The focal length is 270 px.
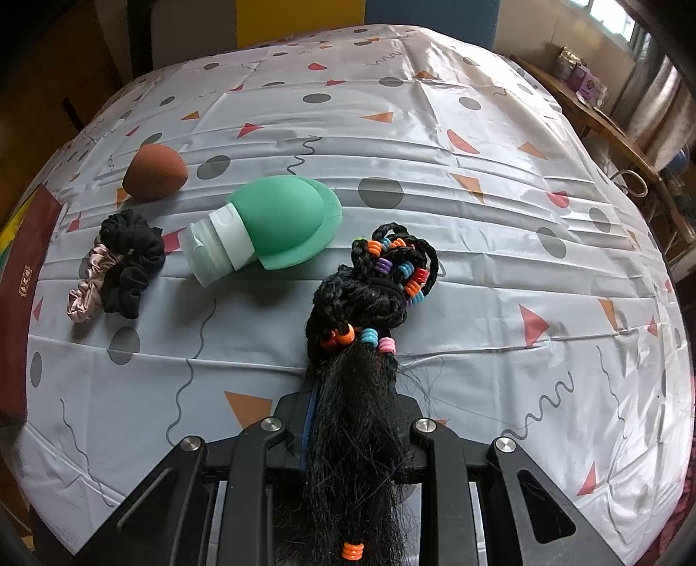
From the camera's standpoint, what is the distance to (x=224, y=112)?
0.722 ft

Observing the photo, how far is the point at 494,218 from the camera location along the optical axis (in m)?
0.166

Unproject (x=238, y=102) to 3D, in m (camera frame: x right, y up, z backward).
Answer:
(-0.127, 0.239, -0.231)

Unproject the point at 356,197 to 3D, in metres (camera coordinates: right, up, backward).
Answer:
(0.007, 0.070, -0.167)

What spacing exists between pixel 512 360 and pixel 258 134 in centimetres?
26.3

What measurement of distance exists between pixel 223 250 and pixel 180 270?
5.0 centimetres

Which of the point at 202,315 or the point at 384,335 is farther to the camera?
the point at 202,315

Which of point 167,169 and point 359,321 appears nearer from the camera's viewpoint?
point 359,321

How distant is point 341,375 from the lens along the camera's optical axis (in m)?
0.092

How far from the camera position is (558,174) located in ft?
0.623

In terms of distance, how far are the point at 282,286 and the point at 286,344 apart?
0.032 metres

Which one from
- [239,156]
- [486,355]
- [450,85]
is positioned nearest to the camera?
[486,355]

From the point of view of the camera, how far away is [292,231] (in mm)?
130

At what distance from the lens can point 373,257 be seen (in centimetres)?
11.6

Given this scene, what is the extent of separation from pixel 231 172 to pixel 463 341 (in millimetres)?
201

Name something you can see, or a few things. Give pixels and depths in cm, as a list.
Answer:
- beaded braided hairpiece (370, 304): 10.6 cm

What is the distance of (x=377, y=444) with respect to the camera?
0.236 feet

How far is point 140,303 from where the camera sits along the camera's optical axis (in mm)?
134
